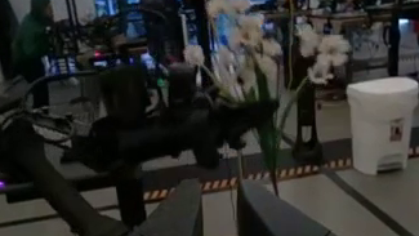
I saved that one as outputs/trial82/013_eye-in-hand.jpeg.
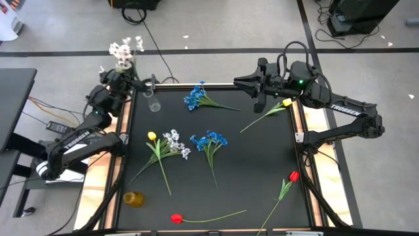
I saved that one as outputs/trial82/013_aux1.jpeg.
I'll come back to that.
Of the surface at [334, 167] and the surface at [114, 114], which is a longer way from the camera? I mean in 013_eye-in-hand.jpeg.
surface at [334, 167]
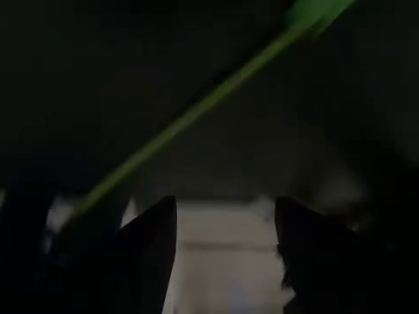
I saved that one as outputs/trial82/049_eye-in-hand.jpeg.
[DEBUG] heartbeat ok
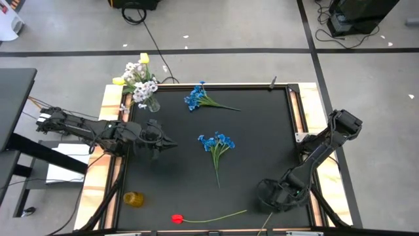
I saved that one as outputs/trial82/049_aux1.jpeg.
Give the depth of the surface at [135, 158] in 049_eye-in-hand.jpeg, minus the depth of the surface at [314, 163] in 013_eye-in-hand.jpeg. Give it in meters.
-3.08
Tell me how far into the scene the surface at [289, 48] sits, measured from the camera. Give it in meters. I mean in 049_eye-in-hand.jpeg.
0.12
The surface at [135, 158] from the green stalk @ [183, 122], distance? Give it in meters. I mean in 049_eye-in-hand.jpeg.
0.04
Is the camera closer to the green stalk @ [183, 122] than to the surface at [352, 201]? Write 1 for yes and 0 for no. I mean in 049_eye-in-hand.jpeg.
1
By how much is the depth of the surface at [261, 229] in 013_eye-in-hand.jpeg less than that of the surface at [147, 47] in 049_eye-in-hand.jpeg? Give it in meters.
0.04
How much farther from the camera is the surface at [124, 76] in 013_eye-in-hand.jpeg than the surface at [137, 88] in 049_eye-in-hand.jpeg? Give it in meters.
0.39
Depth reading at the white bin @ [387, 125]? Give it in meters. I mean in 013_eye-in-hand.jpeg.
2.86
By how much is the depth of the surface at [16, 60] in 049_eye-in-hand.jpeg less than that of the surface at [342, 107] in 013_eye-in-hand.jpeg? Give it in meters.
4.40
